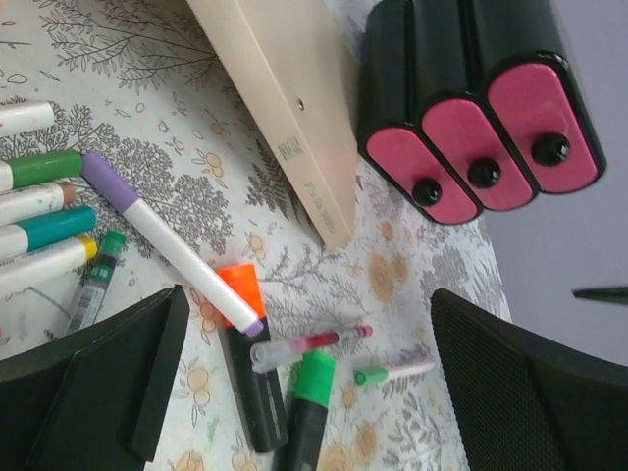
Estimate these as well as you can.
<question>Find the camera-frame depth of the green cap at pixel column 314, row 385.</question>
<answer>0.264 m</answer>
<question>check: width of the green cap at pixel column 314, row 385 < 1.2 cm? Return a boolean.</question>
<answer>false</answer>
